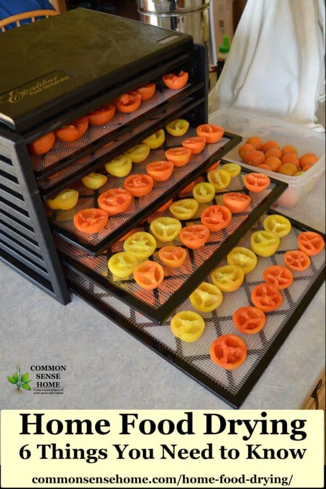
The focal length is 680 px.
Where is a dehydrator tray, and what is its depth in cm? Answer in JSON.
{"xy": [173, 276], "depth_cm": 113.7}
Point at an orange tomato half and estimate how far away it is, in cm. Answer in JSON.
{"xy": [228, 351], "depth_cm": 110.0}
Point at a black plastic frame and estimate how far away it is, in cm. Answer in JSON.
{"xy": [194, 277], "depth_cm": 112.1}
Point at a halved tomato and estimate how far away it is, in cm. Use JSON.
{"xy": [114, 201], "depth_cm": 115.5}
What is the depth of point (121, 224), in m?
1.144
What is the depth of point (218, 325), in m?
1.157
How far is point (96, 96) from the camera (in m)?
1.084
